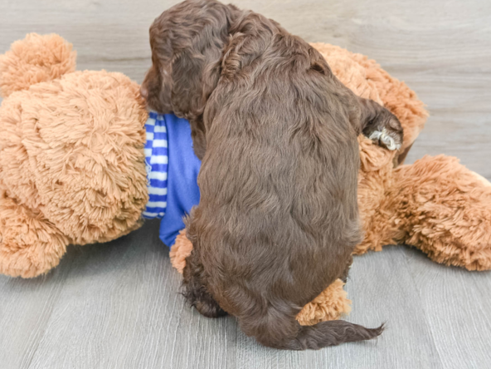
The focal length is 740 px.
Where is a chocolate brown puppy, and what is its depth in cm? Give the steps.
Position in the image: (264, 167)
Edge pixels: (227, 5), (304, 346)
Span in pixels = sqrt((304 - 227)^2 + (346 - 5)^2) = 350 px
Real span ≈ 25.6 cm
Distance = focal length * real span / span in pixels = 740 * 25.6 / 350 = 54.1 cm
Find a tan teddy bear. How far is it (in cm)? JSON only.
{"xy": [108, 195], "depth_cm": 61.6}
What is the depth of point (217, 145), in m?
0.54
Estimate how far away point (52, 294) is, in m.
0.65
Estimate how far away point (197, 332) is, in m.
0.60
